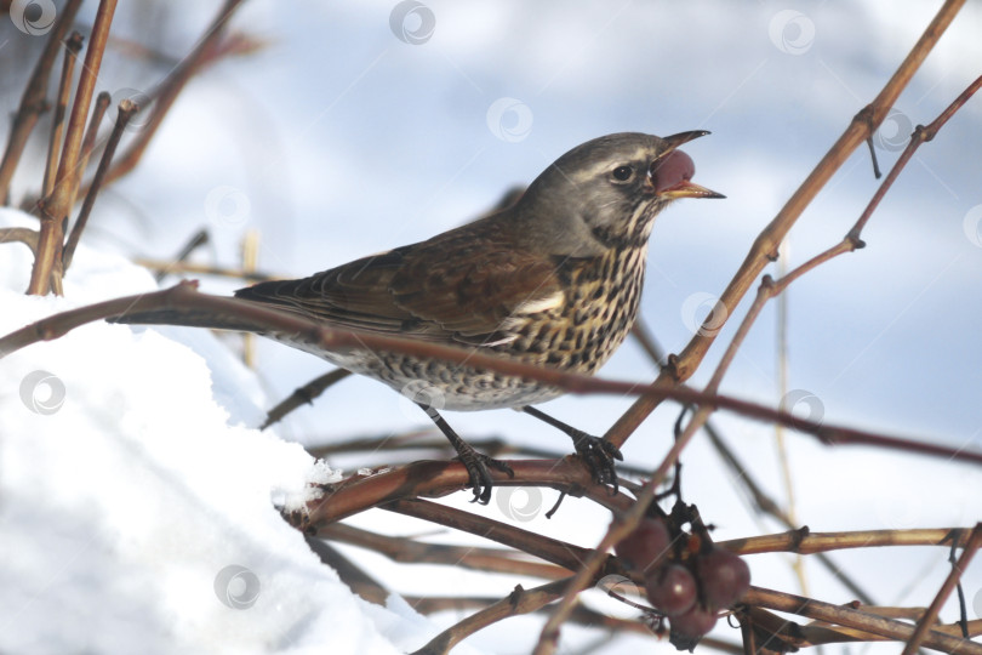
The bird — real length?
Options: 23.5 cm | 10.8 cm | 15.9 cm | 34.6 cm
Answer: 23.5 cm
